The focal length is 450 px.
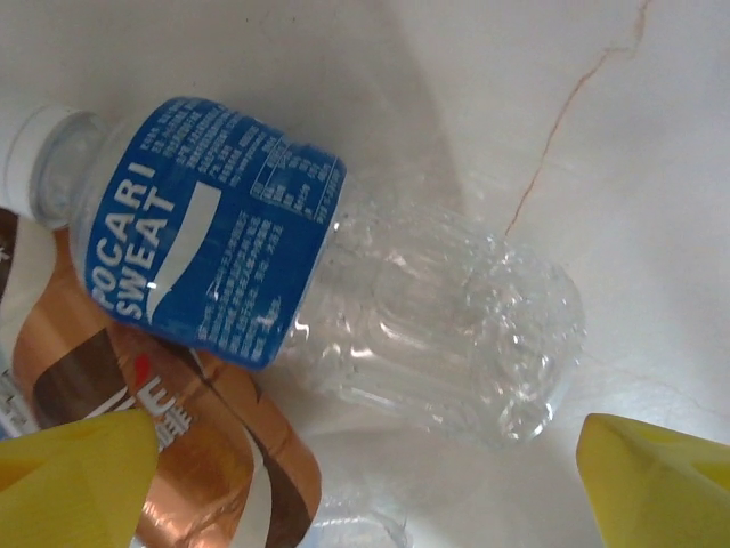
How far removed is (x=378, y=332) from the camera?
174mm

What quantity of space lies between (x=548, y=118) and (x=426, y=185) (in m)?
0.044

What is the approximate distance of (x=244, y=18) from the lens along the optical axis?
5.17 inches

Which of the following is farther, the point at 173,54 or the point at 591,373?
the point at 591,373

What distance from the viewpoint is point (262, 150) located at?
0.102m

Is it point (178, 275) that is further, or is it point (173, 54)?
point (173, 54)

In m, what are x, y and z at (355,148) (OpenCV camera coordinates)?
(-0.002, -0.041, 0.147)

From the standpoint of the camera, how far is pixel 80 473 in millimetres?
71

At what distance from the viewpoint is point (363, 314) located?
0.560ft

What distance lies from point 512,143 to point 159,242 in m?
0.113

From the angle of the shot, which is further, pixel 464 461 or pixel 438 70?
pixel 464 461

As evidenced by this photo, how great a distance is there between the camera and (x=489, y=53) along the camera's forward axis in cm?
13.6

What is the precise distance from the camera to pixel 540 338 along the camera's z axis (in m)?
0.177

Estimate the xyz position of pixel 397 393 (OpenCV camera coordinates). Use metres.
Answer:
(0.014, 0.049, 0.186)

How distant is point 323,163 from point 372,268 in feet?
0.203

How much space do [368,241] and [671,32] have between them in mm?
113

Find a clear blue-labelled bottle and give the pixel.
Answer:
[207, 262]

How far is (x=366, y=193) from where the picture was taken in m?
0.152
